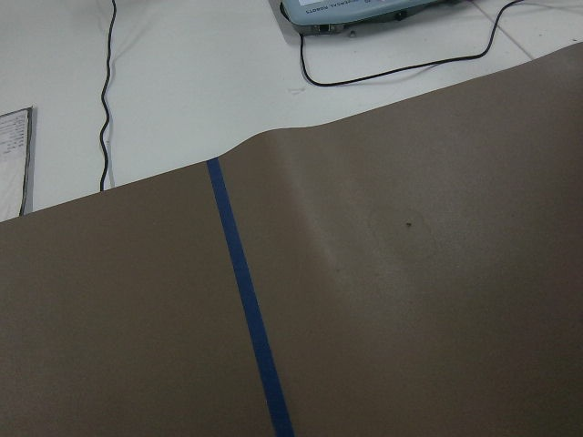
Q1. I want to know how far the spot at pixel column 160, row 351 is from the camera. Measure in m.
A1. 0.267 m

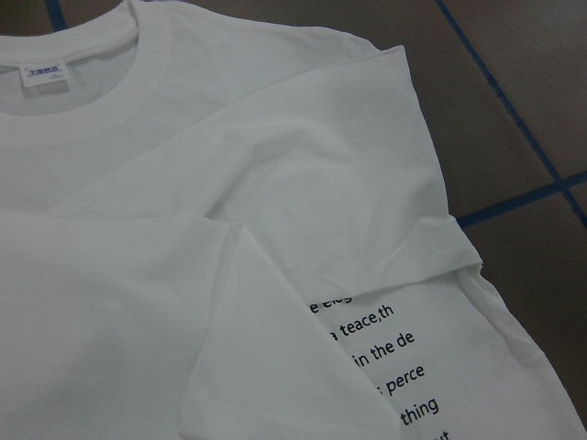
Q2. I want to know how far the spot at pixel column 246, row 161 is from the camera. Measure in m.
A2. 0.325 m

